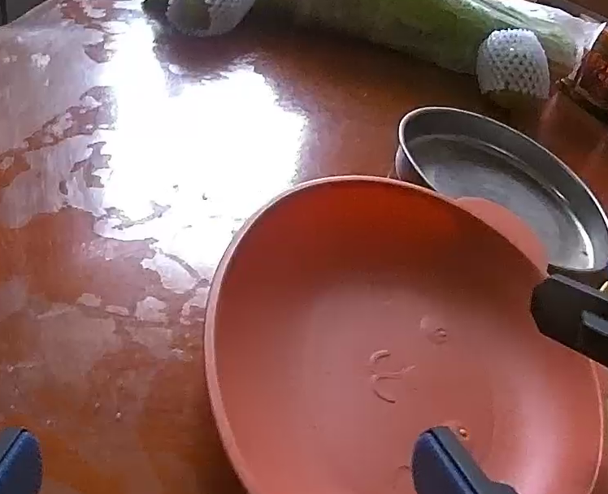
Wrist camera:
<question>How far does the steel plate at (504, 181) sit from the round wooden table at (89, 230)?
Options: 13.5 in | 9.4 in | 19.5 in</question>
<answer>9.4 in</answer>
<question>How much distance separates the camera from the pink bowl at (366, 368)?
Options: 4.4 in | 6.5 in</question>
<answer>6.5 in</answer>
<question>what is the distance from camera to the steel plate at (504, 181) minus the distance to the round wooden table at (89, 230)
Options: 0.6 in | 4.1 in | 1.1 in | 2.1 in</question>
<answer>4.1 in</answer>
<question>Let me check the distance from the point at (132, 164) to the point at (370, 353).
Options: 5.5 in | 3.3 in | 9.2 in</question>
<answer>5.5 in</answer>
